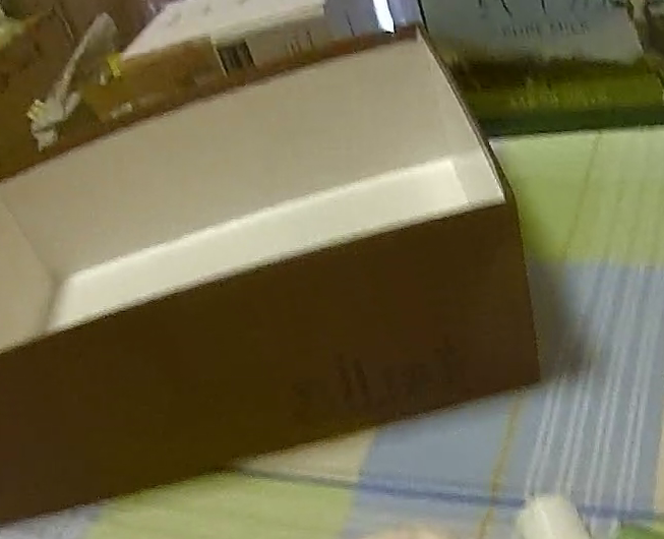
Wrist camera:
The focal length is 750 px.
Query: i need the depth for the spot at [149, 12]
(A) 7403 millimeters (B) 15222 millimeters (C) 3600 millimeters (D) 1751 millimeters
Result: (D) 1751 millimeters
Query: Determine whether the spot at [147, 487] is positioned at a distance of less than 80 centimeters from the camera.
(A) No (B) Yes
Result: (B) Yes
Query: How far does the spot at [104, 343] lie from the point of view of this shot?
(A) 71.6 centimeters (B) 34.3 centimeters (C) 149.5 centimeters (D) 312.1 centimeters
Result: (B) 34.3 centimeters
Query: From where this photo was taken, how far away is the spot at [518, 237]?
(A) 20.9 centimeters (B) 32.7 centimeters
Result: (B) 32.7 centimeters
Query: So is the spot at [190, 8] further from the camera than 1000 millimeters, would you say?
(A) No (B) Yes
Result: (A) No
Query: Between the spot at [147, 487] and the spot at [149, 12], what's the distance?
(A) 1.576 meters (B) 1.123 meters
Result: (A) 1.576 meters
